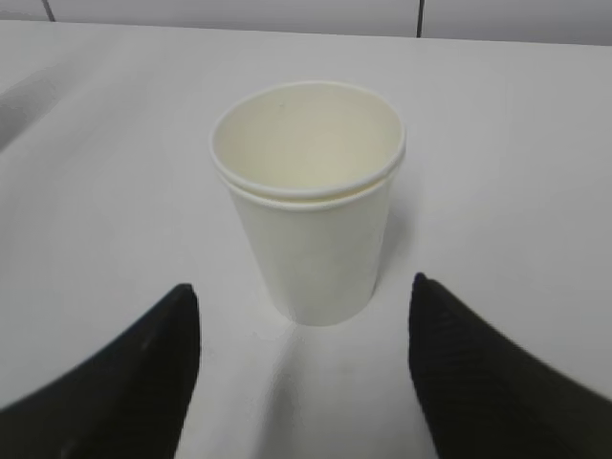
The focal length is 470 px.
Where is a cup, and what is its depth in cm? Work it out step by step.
Position in the image: (309, 152)
Opposite edges: (283, 85), (371, 293)
Apparent span = √((371 - 283)² + (293 - 85)²) = 226 px
True span ≈ 10.2 cm
Distance from the camera = focal length · true span / apparent span = 470 · 10.2 / 226 = 21.2 cm
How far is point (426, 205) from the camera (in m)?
0.270
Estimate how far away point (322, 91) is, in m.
0.203
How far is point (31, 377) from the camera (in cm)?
20.9
